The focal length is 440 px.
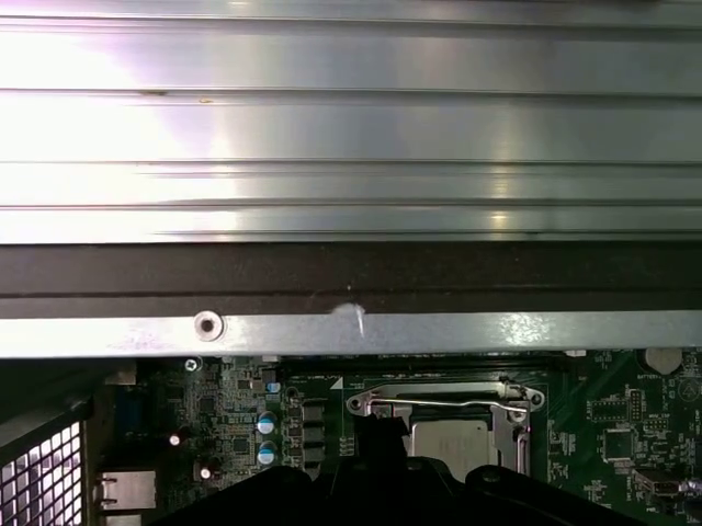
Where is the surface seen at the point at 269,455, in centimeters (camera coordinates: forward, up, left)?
(21.0, -9.1, 4.0)

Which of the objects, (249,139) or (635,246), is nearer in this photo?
(635,246)

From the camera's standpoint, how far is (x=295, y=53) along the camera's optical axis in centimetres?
23.7

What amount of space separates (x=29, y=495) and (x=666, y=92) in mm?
353

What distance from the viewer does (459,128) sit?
24.2cm

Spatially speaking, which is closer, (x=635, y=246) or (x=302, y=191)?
(x=635, y=246)

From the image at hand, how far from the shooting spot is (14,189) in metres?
0.235

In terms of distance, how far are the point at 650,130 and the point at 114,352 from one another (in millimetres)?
288

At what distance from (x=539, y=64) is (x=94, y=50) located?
0.803 feet

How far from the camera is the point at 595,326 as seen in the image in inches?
2.90

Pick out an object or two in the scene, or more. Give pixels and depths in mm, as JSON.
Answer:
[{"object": "case wall", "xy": [352, 328], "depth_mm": 72}, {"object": "cpu", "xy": [452, 445], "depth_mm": 215}, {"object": "lever bar", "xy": [439, 403], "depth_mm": 219}]

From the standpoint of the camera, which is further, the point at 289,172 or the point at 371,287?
the point at 289,172

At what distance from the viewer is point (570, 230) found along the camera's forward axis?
247mm

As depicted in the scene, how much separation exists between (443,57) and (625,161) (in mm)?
119

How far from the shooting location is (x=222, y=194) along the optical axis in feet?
0.792

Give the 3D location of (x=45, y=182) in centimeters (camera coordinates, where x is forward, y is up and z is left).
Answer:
(23.5, 4.7, 16.8)

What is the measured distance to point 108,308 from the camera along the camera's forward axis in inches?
2.74

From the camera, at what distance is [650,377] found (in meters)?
0.229
